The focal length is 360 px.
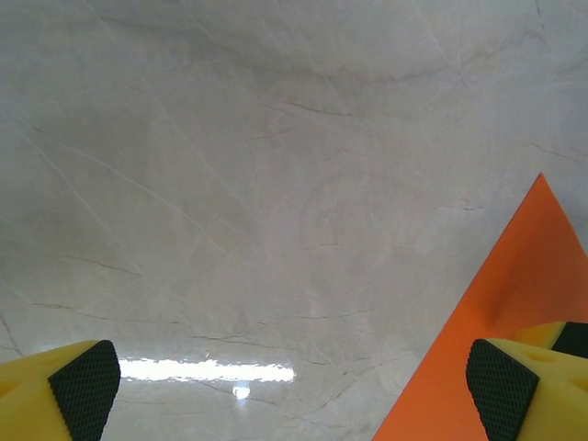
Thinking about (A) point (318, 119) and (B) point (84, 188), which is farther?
(A) point (318, 119)

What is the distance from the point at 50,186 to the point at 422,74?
0.158 meters

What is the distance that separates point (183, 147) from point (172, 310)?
0.060 metres

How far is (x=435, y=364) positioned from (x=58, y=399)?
19.7 centimetres

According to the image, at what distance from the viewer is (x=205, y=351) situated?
0.143m

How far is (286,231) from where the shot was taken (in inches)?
5.88

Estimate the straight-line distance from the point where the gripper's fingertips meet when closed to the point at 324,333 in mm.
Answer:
79

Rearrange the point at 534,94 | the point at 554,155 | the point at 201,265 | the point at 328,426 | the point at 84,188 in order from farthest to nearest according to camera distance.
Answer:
the point at 554,155 → the point at 534,94 → the point at 328,426 → the point at 201,265 → the point at 84,188

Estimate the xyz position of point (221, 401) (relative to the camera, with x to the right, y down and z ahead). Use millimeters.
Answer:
(-28, 75, 150)

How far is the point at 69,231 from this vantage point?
0.374 feet

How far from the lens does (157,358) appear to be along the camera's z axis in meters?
0.134

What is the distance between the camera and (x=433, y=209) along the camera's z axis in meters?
0.186

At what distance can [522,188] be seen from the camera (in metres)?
0.218

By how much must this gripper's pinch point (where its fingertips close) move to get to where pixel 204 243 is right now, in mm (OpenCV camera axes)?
(-32, -27, 42)

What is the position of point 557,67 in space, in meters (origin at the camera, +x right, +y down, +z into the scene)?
(0.159, -0.092, 0.212)

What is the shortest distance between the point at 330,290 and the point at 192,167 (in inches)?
3.25

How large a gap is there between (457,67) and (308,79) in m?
0.086

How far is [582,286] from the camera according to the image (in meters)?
0.275

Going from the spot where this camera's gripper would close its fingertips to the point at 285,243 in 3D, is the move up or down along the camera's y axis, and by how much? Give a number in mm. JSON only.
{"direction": "up", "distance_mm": 26}

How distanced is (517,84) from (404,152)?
0.293 feet

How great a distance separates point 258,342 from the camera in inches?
6.03

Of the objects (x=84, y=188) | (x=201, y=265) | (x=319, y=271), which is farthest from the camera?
(x=319, y=271)

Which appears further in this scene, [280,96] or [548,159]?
[548,159]

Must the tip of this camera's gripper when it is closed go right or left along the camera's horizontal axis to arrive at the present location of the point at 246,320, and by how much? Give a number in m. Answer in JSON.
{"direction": "left", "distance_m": 0.018}

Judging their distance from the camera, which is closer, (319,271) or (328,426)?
(319,271)

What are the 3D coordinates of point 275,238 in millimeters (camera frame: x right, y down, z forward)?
(-6, 7, 148)

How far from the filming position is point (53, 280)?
0.115 meters
